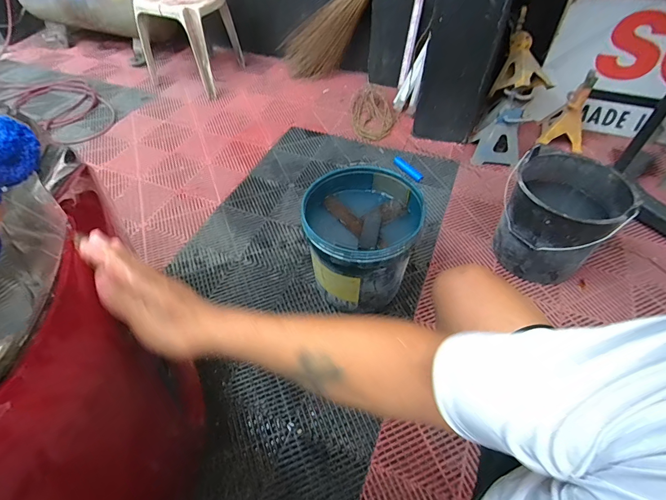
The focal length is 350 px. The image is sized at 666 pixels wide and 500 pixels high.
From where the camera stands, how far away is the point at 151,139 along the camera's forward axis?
167.3 centimetres

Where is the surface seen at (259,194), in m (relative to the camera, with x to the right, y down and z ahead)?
(-0.297, -0.221, 1.420)

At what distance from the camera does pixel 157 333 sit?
1.086ft

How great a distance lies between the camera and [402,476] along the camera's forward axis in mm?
809

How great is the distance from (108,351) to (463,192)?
134.3cm

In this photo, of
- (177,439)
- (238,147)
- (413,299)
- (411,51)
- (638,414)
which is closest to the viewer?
(638,414)

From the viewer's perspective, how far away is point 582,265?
3.805 feet

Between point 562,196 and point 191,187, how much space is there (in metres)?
1.38

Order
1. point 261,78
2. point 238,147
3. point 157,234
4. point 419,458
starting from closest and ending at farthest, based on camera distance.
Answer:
point 419,458
point 157,234
point 238,147
point 261,78

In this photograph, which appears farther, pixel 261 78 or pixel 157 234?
pixel 261 78

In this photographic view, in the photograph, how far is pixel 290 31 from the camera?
6.964 ft

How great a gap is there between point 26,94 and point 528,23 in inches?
106.26

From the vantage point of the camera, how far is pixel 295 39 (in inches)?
82.41

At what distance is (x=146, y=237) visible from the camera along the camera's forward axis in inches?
49.75

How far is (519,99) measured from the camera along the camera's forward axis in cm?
145.9

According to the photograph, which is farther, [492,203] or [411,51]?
[411,51]

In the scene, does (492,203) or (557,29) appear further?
(557,29)

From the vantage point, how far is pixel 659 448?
178 mm

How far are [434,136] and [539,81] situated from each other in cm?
49.9

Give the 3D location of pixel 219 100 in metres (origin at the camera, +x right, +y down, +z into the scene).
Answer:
(-0.607, -0.799, 1.890)

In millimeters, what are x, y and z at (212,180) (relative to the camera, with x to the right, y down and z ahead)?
(-503, -291, 1475)

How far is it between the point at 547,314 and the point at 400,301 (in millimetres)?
452

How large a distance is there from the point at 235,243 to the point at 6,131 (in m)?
1.02
